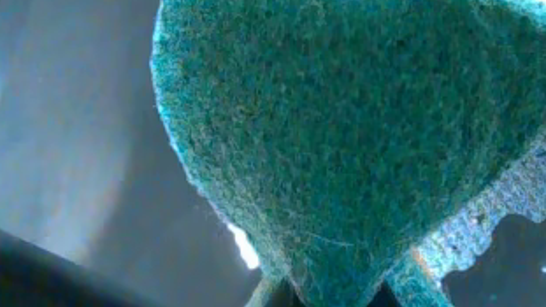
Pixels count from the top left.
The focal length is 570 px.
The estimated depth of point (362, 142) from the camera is 76 mm.
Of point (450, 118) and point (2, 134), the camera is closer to point (450, 118).
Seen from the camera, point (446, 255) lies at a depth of 237 mm.
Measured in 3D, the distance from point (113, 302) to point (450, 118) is 228 mm.
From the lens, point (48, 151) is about 255 mm away.
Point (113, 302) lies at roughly 270 mm from the camera.
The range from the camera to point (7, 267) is 272 mm.
